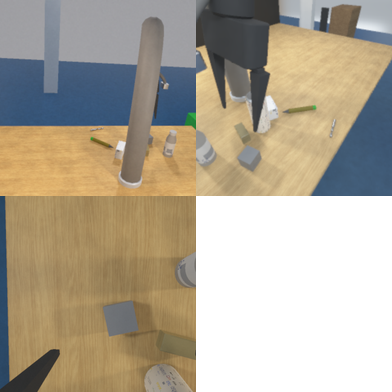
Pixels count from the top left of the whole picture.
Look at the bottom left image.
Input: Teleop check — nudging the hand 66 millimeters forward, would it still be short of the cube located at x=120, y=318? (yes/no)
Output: yes
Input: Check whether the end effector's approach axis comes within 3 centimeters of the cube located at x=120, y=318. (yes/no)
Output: yes
